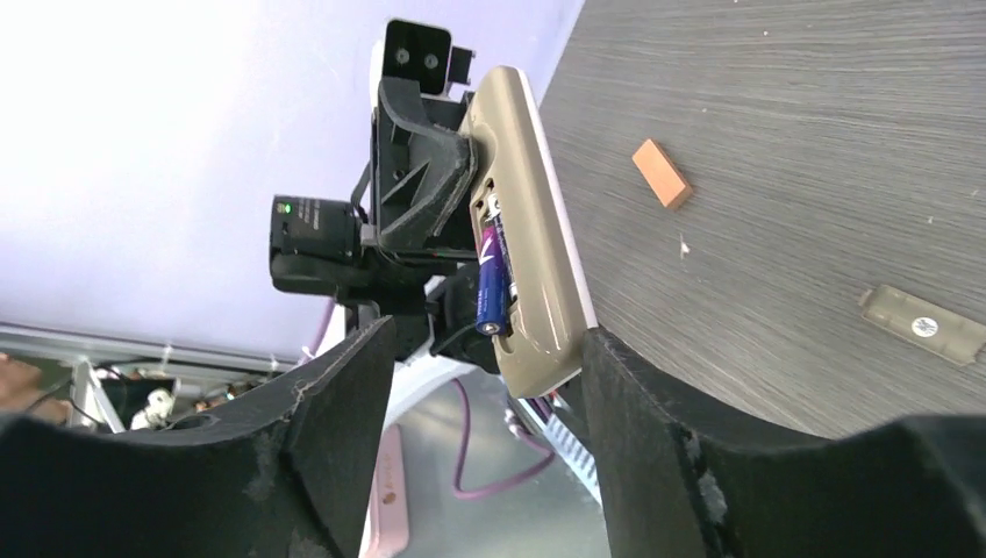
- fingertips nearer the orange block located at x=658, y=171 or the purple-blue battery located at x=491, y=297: the purple-blue battery
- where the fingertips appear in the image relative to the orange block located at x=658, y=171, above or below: below
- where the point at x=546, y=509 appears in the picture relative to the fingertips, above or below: below
